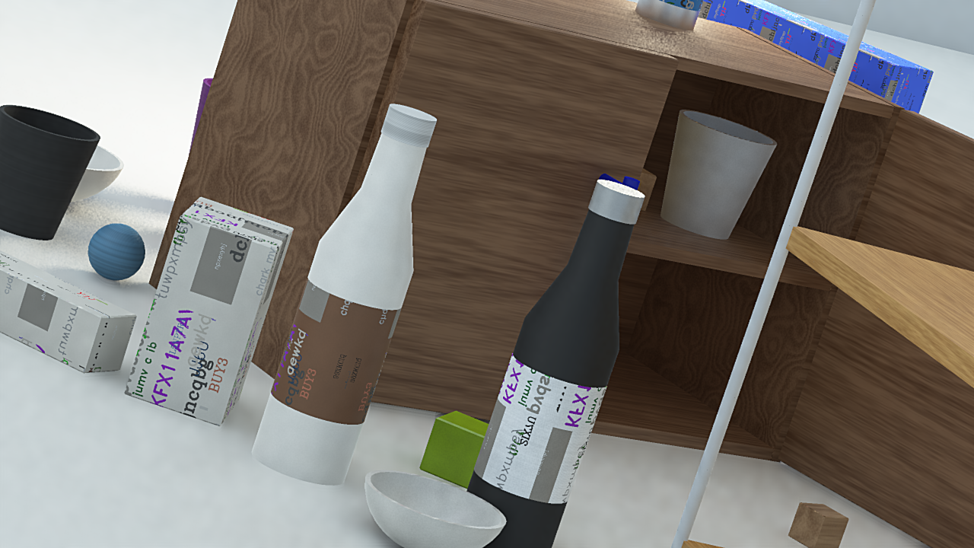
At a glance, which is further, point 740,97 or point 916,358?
point 740,97

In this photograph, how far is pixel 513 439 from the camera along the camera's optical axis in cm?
224.7

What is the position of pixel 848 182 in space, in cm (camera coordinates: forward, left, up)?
(271.6, -26.1, 6.6)

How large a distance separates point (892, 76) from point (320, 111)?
53.8cm

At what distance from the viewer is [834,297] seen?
2.719 m

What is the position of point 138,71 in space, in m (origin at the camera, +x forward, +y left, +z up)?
(3.448, 0.319, 0.186)

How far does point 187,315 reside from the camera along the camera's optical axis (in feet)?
7.643

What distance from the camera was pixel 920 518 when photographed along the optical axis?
263.9 cm

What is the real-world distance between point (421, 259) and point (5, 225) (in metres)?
0.340

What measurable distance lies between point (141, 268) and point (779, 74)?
0.474 m

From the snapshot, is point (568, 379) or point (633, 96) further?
point (633, 96)

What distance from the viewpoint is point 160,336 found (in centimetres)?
233.3

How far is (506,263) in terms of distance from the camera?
8.321 ft

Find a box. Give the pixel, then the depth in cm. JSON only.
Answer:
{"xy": [208, 310], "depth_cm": 232.8}

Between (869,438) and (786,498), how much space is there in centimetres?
8.2

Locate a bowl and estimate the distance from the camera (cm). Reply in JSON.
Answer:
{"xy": [430, 511], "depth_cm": 225.8}

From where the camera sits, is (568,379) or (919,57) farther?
(919,57)

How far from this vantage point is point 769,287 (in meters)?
2.343

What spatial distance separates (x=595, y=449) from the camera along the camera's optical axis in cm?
260.1
